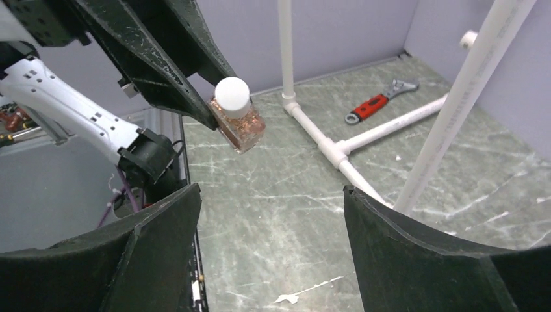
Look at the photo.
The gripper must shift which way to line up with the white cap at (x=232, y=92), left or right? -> left
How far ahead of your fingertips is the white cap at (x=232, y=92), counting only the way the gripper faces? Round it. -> 2 centimetres
